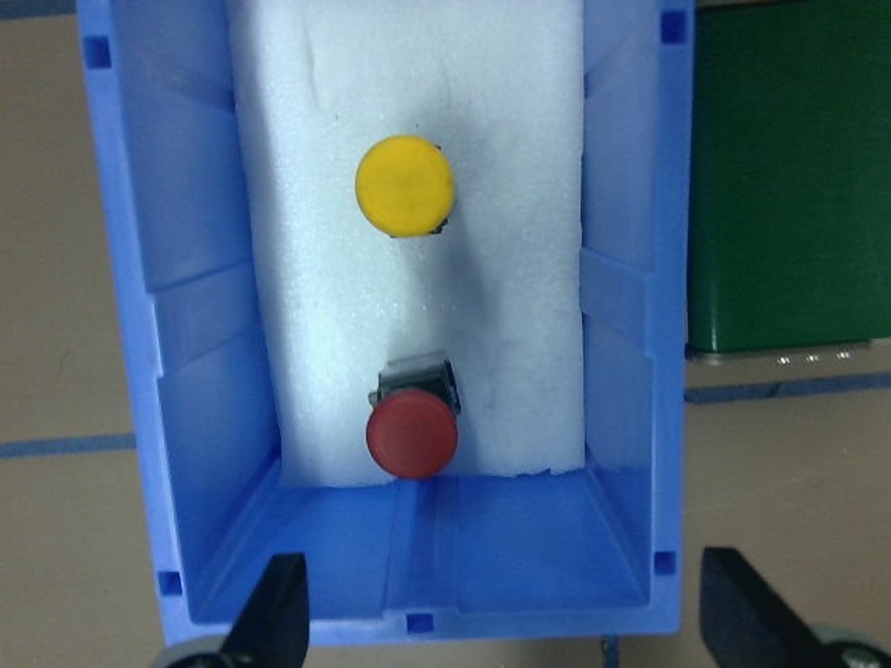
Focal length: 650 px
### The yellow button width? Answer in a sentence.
The real width of the yellow button is roughly 37 mm.

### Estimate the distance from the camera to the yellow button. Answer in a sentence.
The distance from the camera to the yellow button is 244 mm.

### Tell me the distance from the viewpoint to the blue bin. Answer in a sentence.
In this image, the depth of the blue bin is roughly 238 mm.

